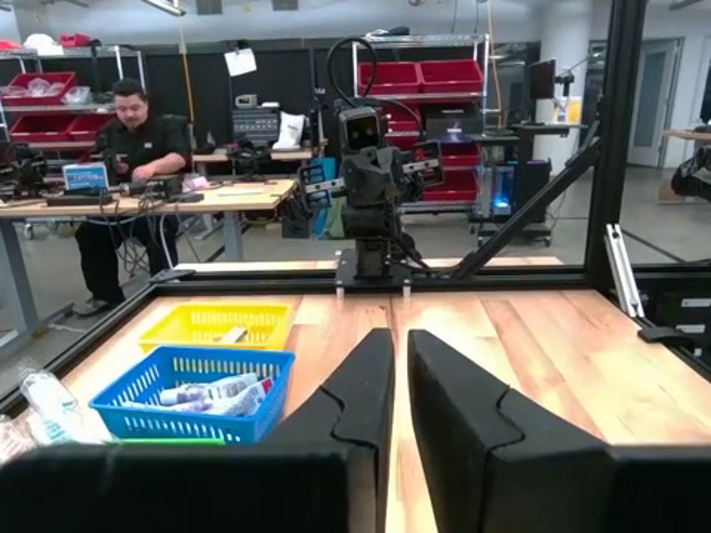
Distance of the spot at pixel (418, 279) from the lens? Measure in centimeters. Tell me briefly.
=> Looking through the camera, the spot at pixel (418, 279) is about 79.0 centimeters away.
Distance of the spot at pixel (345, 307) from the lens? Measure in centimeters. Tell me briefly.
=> Looking through the camera, the spot at pixel (345, 307) is about 73.6 centimeters away.
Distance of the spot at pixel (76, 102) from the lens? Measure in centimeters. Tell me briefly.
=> Looking through the camera, the spot at pixel (76, 102) is about 448.6 centimeters away.
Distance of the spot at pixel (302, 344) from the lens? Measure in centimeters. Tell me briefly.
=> Looking through the camera, the spot at pixel (302, 344) is about 62.5 centimeters away.
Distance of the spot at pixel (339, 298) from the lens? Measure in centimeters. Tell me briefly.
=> Looking through the camera, the spot at pixel (339, 298) is about 77.7 centimeters away.
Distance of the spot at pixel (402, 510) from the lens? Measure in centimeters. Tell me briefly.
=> Looking through the camera, the spot at pixel (402, 510) is about 35.7 centimeters away.
